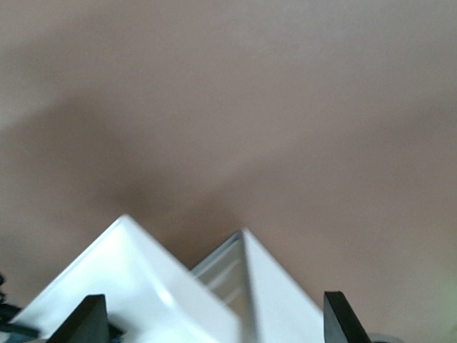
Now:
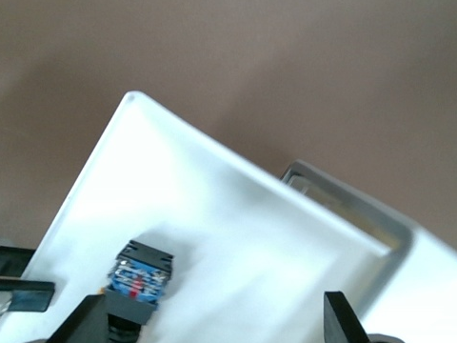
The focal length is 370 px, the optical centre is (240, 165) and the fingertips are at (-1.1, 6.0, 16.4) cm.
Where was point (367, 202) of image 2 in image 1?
[260, 306]
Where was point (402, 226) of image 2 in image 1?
out of view
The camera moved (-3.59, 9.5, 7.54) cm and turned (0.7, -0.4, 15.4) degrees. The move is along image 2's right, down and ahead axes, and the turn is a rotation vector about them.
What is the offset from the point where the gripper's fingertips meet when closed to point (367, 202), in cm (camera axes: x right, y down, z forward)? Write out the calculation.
Same point in image 1: (260, 306)
Lens distortion: small
With the camera's turn undone = (260, 306) rotated by (-0.7, 0.4, -15.4) degrees = (300, 300)
Parallax in y = 300 − 202 = 98 px
Pixels from centre = 300 − 165 = 135 px
Depth = (focal length × move down − pixels from centre × move ahead) ÷ parallax = (370 × 9.5 − 135 × 7.54) ÷ 98 = (3515 − 1017.9) ÷ 98 = 2497.1 ÷ 98 = 25.5 cm
Right of the camera = (x − centre x) × depth ÷ focal length = (367 − 240) × 25.5 ÷ 370 = 8.8 cm
Down from the camera = (y − centre y) × depth ÷ focal length = (202 − 165) × 25.5 ÷ 370 = 2.5 cm
Offset = (right, down, depth) − fingertips = (8.8, 2.5, 25.5) − (-1.1, 6.0, 16.4) = (9.9, -3.5, 9.1) cm
Is that point where the fingertips would close? no
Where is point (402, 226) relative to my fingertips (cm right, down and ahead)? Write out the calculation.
Same point in image 1: out of view, so can't triangulate
Depth ≈ 21.3 cm
Right of the camera = (x − centre x) × depth ÷ focal length = (402 − 240) × 21.3 ÷ 370 = 9.3 cm
Down from the camera = (y − centre y) × depth ÷ focal length = (226 − 165) × 21.3 ÷ 370 = 3.5 cm
Offset = (right, down, depth) − fingertips = (9.3, 3.5, 21.3) − (-1.1, 6.0, 16.4) = (10.4, -2.5, 4.9) cm
Is that point where the fingertips would close? no
